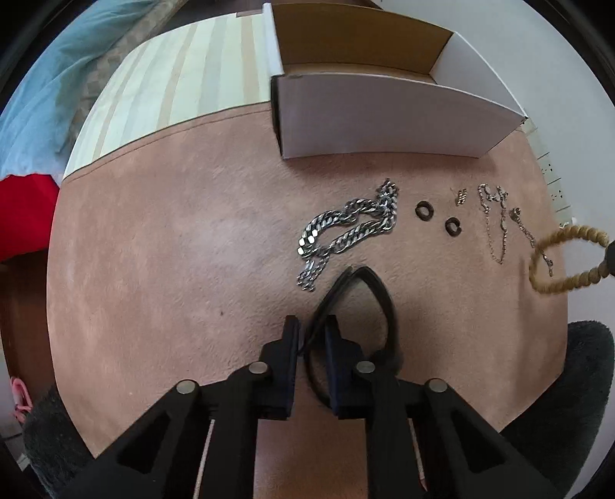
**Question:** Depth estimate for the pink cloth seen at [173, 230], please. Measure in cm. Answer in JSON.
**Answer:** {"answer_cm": 13.3}

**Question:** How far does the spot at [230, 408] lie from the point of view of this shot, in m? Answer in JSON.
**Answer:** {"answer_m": 0.058}

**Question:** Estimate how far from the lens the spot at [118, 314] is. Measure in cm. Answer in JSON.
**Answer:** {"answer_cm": 12.0}

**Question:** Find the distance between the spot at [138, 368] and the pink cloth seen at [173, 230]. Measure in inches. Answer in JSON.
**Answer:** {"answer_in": 3.8}

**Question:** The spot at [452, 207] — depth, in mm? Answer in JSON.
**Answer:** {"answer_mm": 147}

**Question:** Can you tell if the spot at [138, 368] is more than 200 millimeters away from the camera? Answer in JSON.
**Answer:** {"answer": false}

